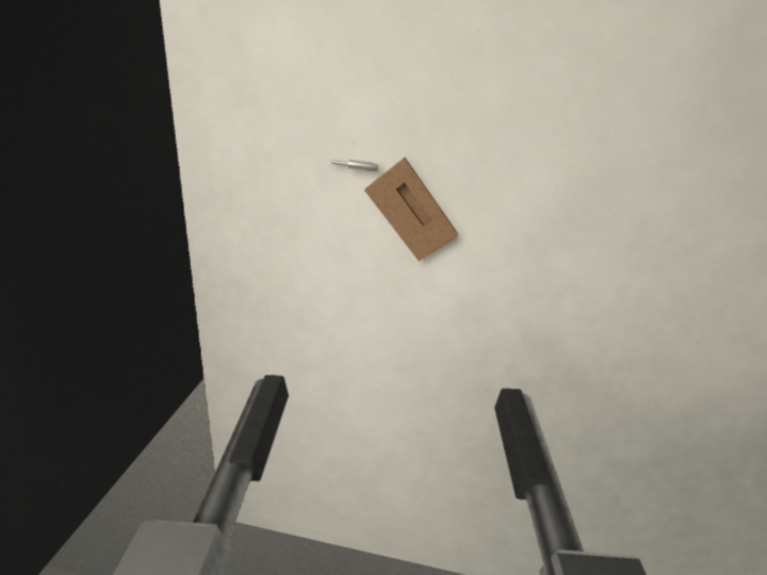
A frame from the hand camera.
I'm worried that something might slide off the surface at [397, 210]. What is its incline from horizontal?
0 deg
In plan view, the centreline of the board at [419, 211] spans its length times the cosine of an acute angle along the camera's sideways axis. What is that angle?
52 deg
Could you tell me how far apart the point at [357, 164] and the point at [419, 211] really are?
7.8 centimetres
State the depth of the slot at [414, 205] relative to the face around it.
0.9 centimetres
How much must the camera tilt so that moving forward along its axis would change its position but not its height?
61 deg
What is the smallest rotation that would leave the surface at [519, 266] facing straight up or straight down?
0 deg
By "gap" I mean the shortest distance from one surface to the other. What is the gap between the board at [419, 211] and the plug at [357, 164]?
0.6 centimetres
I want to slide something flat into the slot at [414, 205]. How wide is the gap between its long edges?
1.1 centimetres
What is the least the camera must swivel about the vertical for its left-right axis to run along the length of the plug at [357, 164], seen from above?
6 deg
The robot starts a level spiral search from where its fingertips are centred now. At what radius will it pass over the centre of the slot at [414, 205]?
2.3 centimetres
